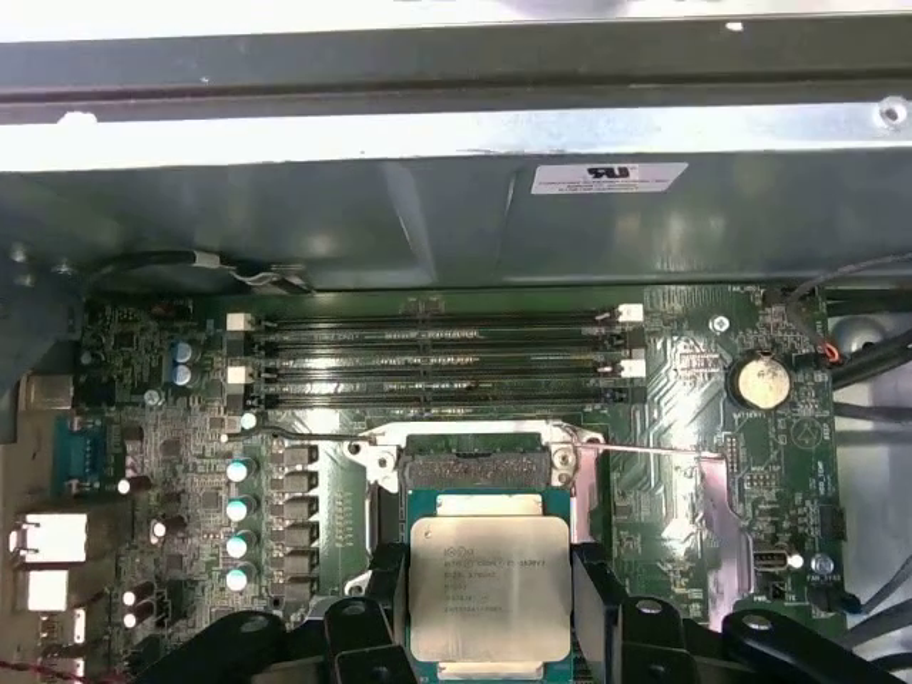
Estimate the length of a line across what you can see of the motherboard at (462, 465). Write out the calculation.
Actual size ≈ 30.5 cm
Edges: (53, 489), (834, 445)
Size in the image = √((834 - 53)² + (489 - 445)²) = 782 px
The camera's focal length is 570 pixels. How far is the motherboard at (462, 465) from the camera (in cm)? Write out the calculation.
Distance = focal length · actual size / size in the image = 570 · 30.5 / 782 = 22.2 cm
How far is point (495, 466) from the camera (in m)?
0.220
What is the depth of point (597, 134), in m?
0.080
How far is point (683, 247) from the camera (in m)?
0.177
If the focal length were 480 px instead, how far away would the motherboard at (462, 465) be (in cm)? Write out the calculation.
Distance = focal length · actual size / size in the image = 480 · 30.5 / 782 = 18.7 cm
